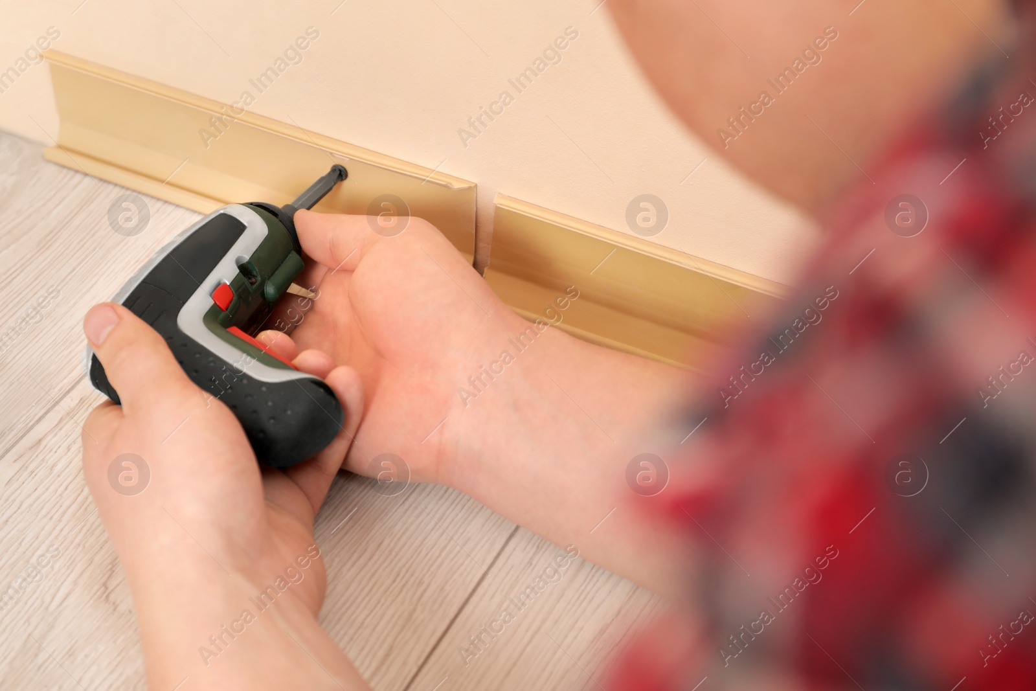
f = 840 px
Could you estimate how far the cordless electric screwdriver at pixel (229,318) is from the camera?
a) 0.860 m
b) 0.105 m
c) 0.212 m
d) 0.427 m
d) 0.427 m
